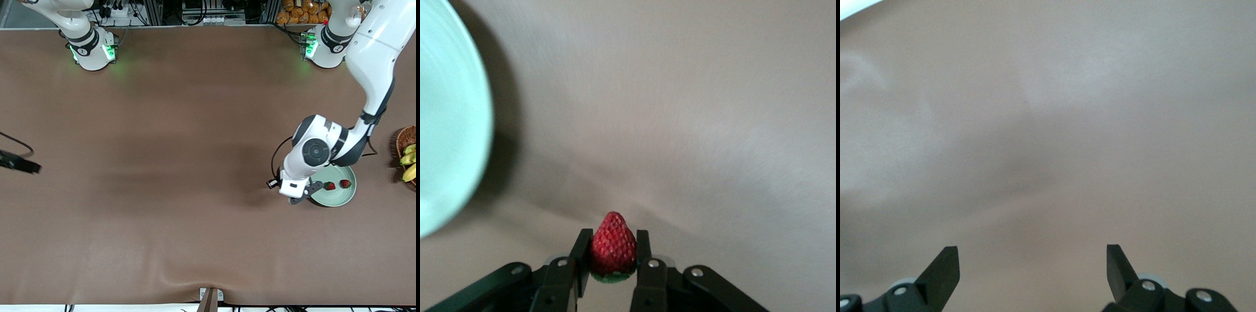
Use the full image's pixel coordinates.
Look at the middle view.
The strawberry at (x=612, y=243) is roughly 2.6cm across.
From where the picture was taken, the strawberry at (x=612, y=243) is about 13.8cm away.
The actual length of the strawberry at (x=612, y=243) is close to 3.9cm.
